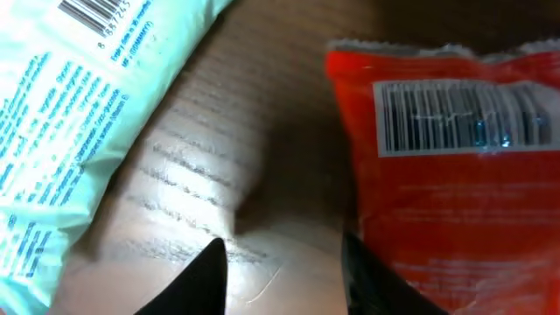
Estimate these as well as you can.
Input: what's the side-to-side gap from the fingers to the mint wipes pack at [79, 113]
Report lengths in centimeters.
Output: Left by 5.3 centimeters
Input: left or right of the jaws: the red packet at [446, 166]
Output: Right
